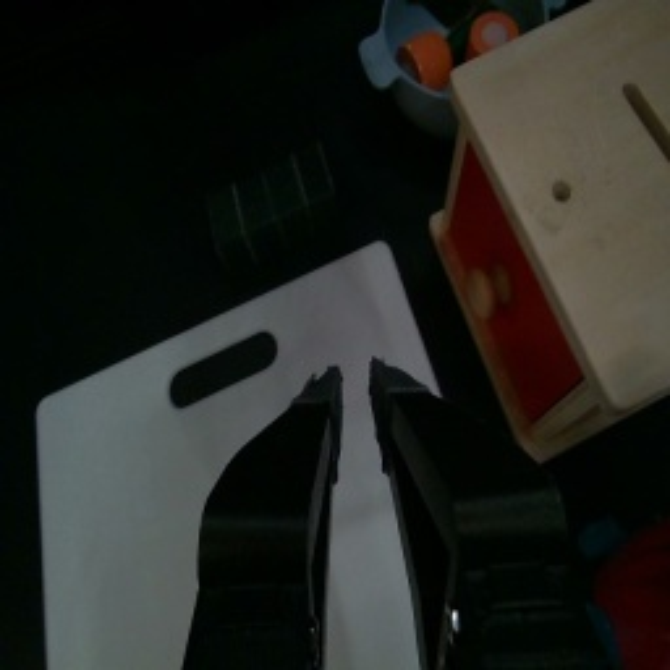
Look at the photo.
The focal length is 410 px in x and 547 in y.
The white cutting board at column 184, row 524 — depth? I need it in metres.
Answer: 0.267 m.
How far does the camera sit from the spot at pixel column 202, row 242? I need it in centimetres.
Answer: 33.6 cm.
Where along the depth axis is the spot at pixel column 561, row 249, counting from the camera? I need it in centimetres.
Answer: 17.8 cm.
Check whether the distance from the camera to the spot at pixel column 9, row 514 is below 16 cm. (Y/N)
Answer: N.
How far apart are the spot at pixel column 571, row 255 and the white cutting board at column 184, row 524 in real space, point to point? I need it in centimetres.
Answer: 25.1 cm.
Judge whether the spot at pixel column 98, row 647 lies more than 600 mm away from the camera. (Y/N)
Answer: N.
